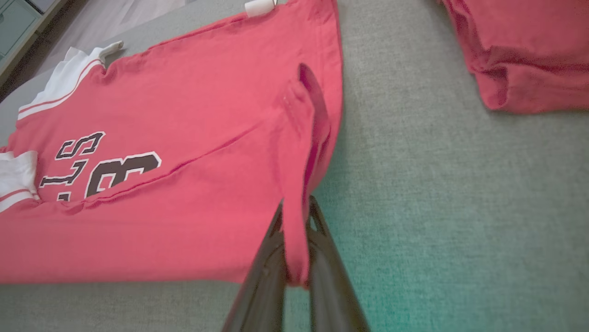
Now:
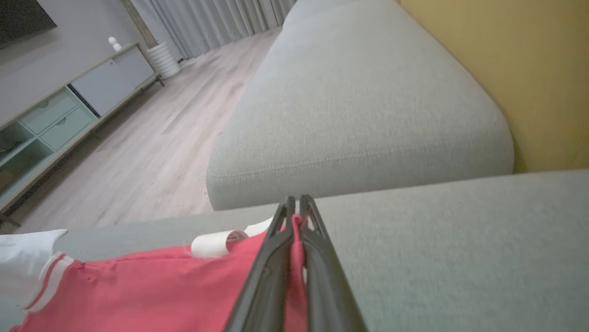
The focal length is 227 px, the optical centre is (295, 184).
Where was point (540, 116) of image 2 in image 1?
out of view
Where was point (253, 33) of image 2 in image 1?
out of view
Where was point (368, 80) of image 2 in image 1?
out of view
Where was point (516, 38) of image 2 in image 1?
out of view
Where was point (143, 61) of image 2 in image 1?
out of view
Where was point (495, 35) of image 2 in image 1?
out of view
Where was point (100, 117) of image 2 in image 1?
[43, 14]
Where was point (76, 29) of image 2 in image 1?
out of view
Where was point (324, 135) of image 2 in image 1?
out of view
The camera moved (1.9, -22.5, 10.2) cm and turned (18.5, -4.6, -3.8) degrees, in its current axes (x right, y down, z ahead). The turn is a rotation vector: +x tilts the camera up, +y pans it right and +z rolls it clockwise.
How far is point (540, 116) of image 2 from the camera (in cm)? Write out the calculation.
Match in image 1: out of view, so can't triangulate
Depth by eye ~ 29.5 cm
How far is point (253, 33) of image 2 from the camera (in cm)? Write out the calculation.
Match in image 1: out of view, so can't triangulate
Depth by eye ~ 302.2 cm
